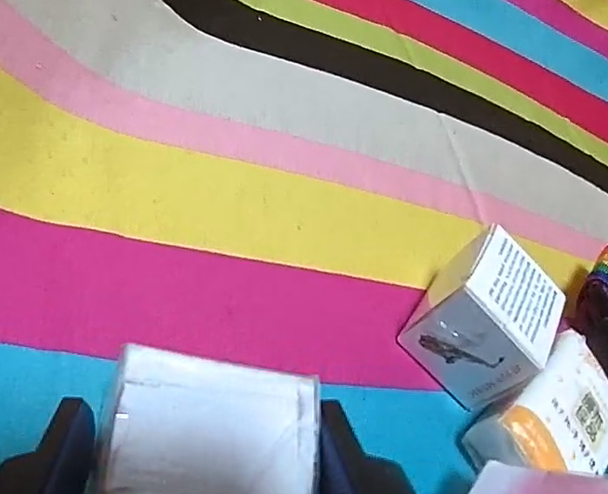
Prompt: Find the depth of the striped cloth seen at [21, 163]. Round it. Answer in a sentence.
Response: The distance from the camera to the striped cloth seen at [21, 163] comes out to 15 centimeters.

Prompt: Checking: how far is the surface at [34, 343] from my camera right now? Round it. Answer in a sentence.
Response: The z-distance from the camera to the surface at [34, 343] is 13 centimeters.

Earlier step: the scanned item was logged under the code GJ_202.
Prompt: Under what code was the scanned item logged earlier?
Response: The scanned item was logged under the code GJ_202.

Prompt: What's the length of the vector from the striped cloth seen at [21, 163] to the surface at [496, 119]? Round it. Answer in a sentence.
Response: The striped cloth seen at [21, 163] and the surface at [496, 119] are 29 centimeters apart.

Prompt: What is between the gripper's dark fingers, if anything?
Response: A white box-like object

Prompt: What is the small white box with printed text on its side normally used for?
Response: It is normally used for packaging and holding a product.

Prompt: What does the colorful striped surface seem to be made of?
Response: It seems to be made of fabric.

